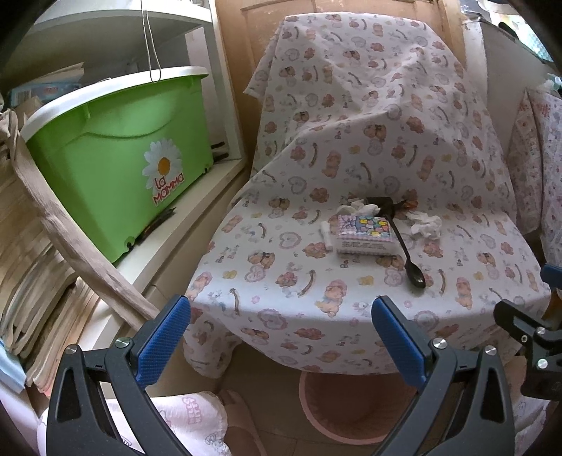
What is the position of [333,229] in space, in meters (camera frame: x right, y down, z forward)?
(0.079, -0.006, 0.310)

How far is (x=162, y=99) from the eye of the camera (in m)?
0.296

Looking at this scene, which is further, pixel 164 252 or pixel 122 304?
pixel 164 252

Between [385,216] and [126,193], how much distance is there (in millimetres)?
394

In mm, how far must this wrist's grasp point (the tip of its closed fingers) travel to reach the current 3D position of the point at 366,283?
139

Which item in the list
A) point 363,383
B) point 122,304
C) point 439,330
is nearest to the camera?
point 439,330

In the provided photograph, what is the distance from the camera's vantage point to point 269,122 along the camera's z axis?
0.471 metres

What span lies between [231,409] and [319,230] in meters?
0.486

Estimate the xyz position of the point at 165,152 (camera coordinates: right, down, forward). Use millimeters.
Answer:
(-217, -155, 348)

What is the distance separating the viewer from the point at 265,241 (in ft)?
1.020

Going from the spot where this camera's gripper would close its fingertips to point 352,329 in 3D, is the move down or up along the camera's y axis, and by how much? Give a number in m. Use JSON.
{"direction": "down", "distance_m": 0.065}

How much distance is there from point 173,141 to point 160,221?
16.1 centimetres

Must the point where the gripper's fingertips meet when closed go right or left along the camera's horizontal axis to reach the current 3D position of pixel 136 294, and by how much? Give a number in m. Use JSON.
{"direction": "left", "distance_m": 0.196}

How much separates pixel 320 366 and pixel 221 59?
0.677m

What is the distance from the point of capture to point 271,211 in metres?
0.371

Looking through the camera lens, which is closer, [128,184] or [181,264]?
[128,184]

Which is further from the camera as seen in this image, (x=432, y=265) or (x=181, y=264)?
(x=181, y=264)

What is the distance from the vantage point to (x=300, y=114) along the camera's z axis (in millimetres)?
419

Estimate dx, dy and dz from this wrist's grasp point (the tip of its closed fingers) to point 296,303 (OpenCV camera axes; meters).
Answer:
(0.018, 0.040, 0.092)

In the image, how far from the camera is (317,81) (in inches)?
14.81

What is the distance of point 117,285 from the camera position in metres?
0.217

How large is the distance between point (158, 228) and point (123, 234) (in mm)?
72

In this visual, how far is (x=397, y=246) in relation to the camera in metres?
0.262

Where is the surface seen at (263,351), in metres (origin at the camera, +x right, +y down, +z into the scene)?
(-0.025, 0.179, 0.294)

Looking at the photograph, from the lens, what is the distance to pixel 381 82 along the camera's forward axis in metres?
0.318

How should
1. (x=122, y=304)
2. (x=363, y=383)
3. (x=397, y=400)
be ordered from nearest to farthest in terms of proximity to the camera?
(x=122, y=304)
(x=397, y=400)
(x=363, y=383)

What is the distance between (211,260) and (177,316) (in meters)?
0.206
